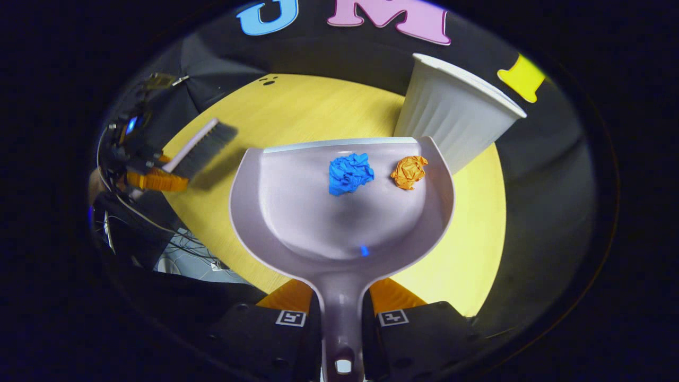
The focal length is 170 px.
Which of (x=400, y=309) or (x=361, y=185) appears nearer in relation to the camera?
(x=400, y=309)

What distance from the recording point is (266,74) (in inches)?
18.32

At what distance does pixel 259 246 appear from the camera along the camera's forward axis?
0.123 m

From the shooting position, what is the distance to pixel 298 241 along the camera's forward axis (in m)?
0.151

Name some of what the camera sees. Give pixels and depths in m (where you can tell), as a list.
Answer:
- pale floor (191, 260)
- white ribbed garbage bin (456, 119): 0.146 m
- lilac dustpan (297, 212): 0.164 m
- crumpled blue paper ball (350, 174): 0.168 m
- round desktop (307, 111): 0.326 m

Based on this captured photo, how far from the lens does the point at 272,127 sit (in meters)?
0.301

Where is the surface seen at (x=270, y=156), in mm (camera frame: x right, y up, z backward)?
(-82, 52, -182)

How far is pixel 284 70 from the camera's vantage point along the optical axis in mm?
448

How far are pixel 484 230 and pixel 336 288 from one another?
27.3 centimetres

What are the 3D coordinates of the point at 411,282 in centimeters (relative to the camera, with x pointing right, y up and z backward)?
(9.0, -12.6, -17.6)

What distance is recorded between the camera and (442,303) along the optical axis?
6.2 centimetres

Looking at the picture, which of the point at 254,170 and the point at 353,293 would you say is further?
the point at 254,170

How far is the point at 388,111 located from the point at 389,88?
0.144 m

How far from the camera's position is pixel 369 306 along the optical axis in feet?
0.258

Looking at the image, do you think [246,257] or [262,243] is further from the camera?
[246,257]

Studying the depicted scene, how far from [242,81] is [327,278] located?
0.748 metres

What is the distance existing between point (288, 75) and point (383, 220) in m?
0.632

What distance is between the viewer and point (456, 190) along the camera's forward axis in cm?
24.4
